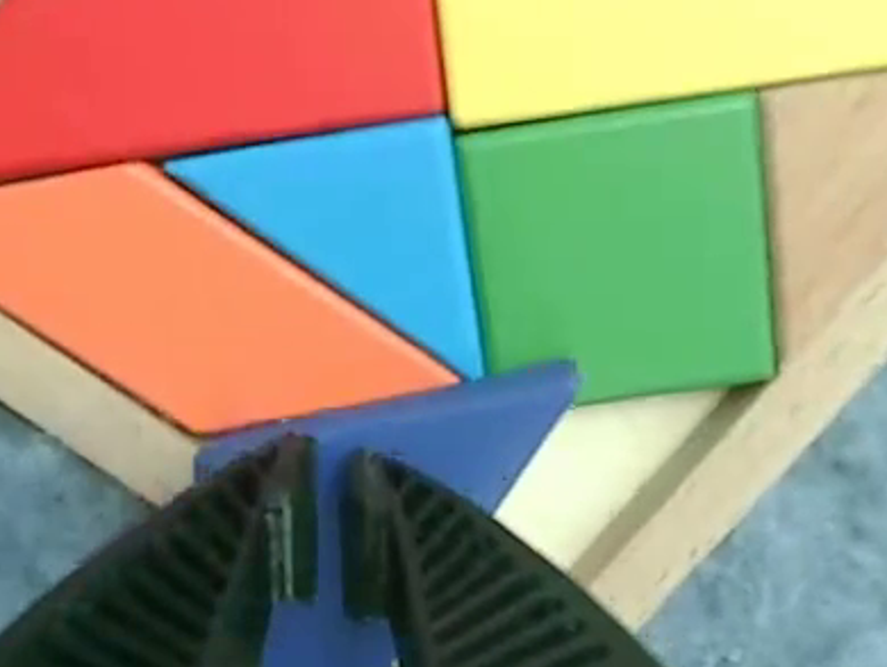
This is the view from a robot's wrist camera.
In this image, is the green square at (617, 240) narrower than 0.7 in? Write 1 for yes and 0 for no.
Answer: 0
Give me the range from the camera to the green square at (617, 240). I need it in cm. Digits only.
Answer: 12.2
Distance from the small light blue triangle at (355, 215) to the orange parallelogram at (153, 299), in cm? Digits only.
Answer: 2.8
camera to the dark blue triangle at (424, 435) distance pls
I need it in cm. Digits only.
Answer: 12.6
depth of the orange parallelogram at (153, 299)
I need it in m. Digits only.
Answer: 0.127
